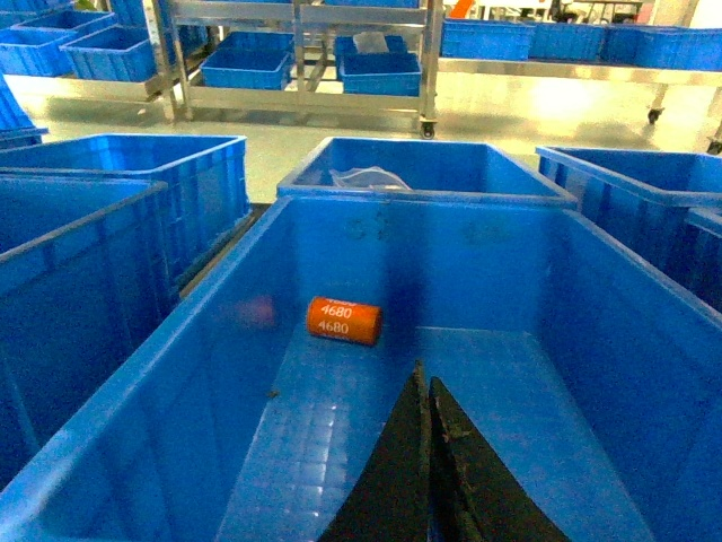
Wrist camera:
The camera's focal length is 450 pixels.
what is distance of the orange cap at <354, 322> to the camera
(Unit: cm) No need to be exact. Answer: It's 50 centimeters away.
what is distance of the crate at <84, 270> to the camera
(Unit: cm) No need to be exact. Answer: It's 40 centimeters away.
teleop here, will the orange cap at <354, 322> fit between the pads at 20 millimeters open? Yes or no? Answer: no
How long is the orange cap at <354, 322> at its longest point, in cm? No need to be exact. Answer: 8 centimeters.
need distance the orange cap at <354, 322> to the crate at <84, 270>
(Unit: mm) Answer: Looks like 265 millimeters.
